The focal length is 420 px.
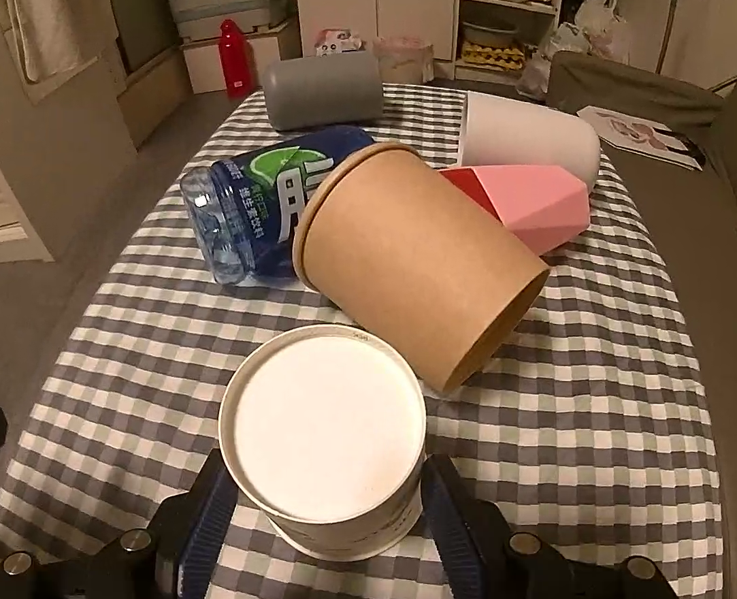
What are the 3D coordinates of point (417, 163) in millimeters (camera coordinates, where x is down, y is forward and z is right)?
(-61, 179, 22)

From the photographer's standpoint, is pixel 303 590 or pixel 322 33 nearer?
pixel 303 590

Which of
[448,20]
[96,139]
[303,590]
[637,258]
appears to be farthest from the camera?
[448,20]

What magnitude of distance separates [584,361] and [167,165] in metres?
1.48

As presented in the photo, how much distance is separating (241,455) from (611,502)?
0.547 feet

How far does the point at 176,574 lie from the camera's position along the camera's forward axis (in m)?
0.06

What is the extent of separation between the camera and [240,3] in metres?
1.45

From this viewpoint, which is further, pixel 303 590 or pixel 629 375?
pixel 629 375

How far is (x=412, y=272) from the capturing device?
0.16 meters

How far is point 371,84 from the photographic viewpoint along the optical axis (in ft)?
1.11

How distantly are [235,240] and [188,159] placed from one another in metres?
1.35

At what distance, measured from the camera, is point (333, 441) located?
0.319ft

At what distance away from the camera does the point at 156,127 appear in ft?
5.13

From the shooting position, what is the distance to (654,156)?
792mm

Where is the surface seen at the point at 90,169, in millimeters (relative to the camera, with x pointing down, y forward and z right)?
(-472, 1144, -917)

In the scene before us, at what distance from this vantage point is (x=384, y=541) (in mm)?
118

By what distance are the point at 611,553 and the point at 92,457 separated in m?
0.25
